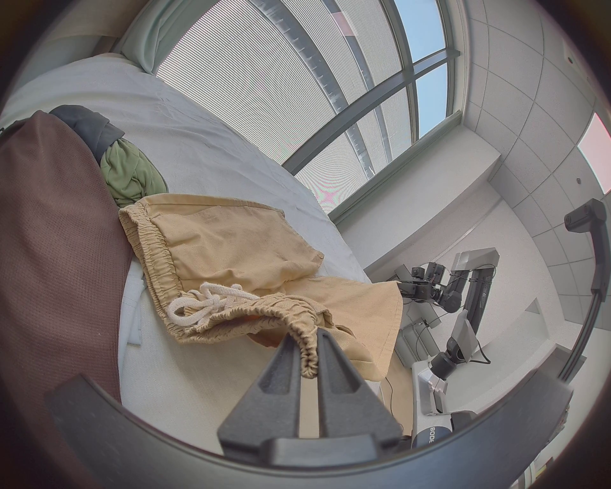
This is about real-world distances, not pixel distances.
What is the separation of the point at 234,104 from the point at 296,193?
2.469 feet

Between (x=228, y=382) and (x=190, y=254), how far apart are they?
0.148 metres

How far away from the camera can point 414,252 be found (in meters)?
2.312

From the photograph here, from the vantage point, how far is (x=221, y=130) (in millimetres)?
660

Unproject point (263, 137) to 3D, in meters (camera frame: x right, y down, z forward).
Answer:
(-0.332, -0.858, 1.144)

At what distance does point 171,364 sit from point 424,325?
2686 millimetres

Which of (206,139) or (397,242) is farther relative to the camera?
(397,242)

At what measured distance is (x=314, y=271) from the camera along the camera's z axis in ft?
1.428

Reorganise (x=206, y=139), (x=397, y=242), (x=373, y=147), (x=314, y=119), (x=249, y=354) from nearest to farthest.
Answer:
1. (x=249, y=354)
2. (x=206, y=139)
3. (x=314, y=119)
4. (x=373, y=147)
5. (x=397, y=242)

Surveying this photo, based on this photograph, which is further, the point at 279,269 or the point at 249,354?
the point at 279,269

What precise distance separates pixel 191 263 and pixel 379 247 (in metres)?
2.154

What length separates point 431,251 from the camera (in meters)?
2.183

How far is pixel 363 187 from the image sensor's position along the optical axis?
80.64 inches

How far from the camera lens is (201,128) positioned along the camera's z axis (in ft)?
1.522

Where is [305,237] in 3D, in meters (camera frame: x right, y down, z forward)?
(-0.002, -0.031, 0.622)

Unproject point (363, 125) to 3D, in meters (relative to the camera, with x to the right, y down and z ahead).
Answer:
(0.574, -1.188, 1.364)

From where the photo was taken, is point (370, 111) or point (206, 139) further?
point (370, 111)

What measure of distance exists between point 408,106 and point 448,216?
1732mm

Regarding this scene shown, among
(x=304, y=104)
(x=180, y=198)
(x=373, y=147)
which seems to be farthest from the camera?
(x=373, y=147)

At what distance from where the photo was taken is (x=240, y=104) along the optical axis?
85.1 centimetres

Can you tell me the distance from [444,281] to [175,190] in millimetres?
671

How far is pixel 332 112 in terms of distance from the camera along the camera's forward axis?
1.218 meters

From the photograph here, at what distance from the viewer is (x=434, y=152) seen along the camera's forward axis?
1.710m
